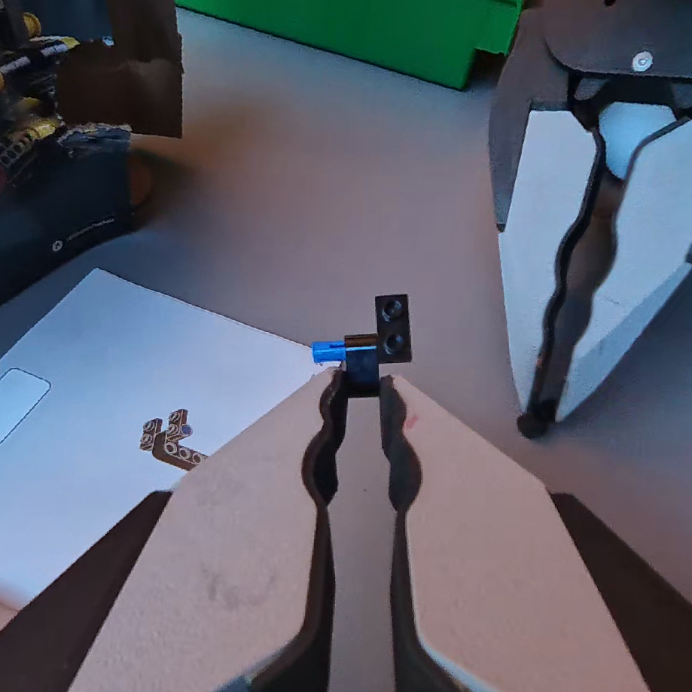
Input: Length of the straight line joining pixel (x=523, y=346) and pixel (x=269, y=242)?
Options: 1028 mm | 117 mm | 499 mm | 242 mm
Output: 117 mm
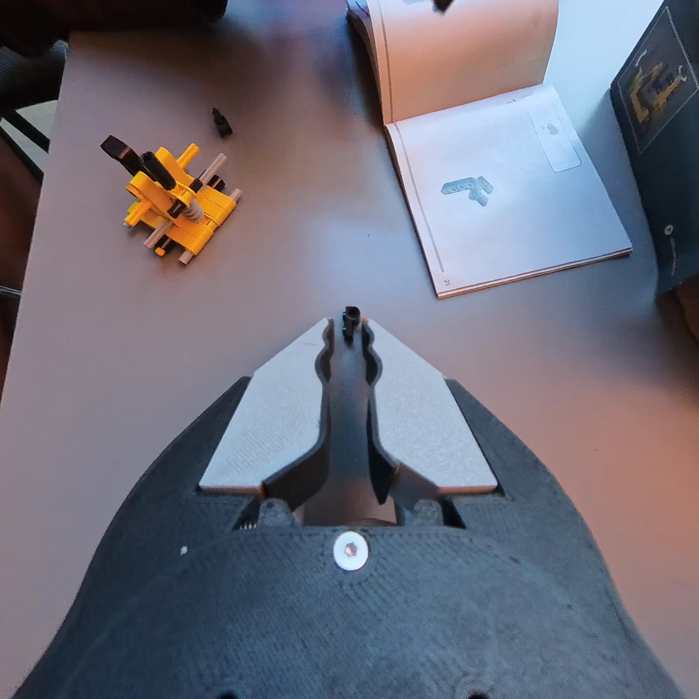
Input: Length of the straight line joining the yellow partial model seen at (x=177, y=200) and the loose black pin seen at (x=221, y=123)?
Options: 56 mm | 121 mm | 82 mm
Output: 82 mm
